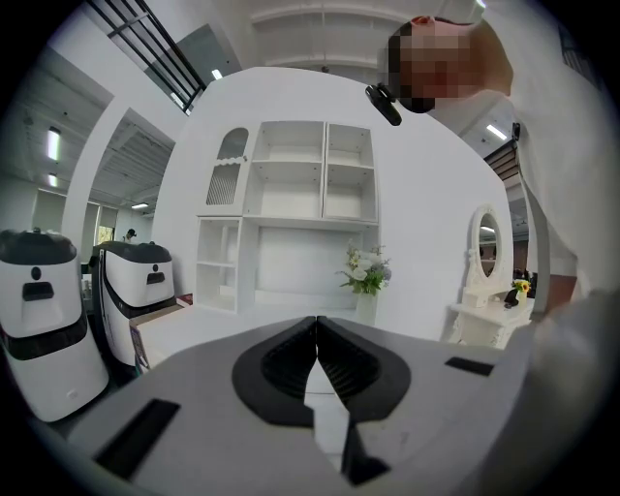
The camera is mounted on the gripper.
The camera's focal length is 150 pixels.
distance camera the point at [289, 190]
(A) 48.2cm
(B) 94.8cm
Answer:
(B)
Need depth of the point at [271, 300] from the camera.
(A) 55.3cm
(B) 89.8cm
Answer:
(B)
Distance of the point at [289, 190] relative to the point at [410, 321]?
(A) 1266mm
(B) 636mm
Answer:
(A)
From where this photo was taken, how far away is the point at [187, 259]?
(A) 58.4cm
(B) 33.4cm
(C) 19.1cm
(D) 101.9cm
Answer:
(D)
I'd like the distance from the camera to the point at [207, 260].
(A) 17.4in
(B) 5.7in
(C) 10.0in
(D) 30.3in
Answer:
(D)
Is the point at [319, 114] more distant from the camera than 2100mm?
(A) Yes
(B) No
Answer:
(B)
